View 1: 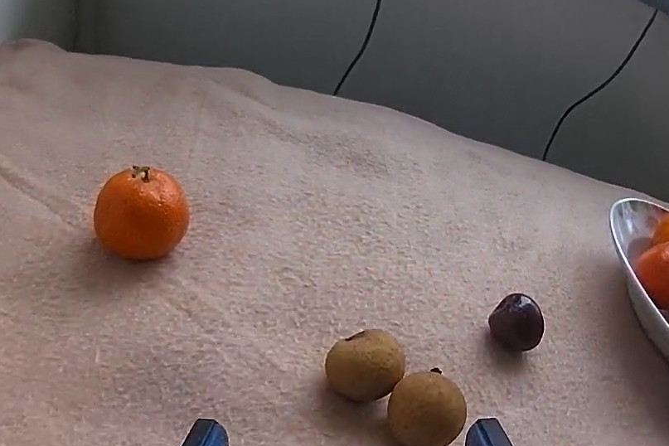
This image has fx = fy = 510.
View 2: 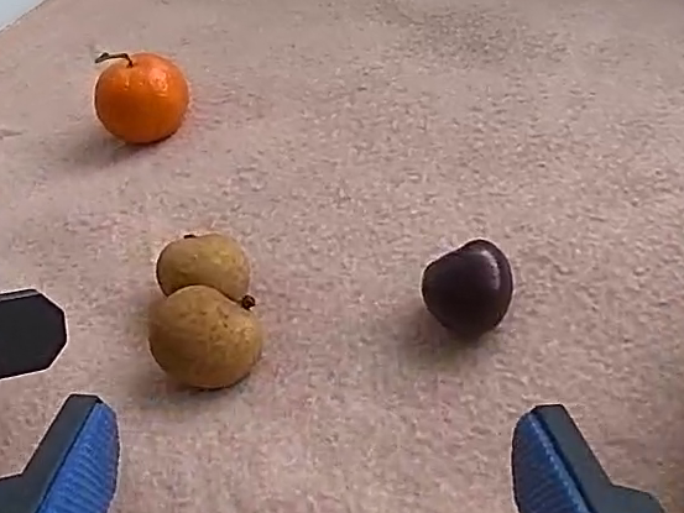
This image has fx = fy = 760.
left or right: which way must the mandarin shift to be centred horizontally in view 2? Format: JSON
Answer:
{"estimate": "right"}
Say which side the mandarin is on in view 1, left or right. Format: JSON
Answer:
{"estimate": "left"}
